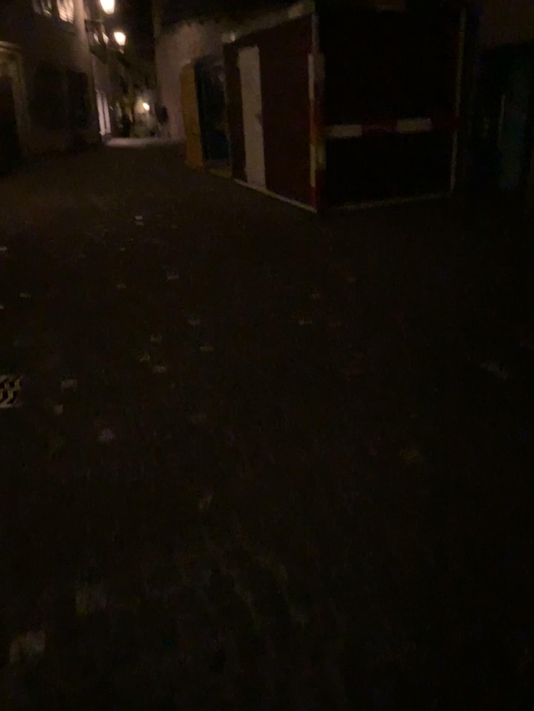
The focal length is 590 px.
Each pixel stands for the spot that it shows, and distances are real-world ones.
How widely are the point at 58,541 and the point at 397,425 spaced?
4.81 ft

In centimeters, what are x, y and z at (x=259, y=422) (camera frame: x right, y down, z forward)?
(-3, 35, 275)

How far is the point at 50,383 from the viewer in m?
3.31

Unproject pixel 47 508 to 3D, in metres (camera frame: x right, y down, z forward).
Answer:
(-0.82, 0.61, 2.24)

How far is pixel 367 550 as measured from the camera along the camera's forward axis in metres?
1.93

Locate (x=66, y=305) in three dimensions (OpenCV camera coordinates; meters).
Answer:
(-1.56, -0.33, 4.65)

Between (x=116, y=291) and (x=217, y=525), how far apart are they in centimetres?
318

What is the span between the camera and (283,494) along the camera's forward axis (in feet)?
7.32

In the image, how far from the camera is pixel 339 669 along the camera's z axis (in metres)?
1.55

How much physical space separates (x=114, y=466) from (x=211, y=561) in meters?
0.75

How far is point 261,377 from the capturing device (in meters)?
3.18

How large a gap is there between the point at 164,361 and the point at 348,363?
3.51 feet

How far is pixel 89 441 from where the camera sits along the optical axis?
106 inches

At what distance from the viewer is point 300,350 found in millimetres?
3492

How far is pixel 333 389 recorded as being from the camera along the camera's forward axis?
2998 mm

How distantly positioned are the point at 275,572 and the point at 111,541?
1.93ft

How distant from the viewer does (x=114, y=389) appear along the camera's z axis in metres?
3.18
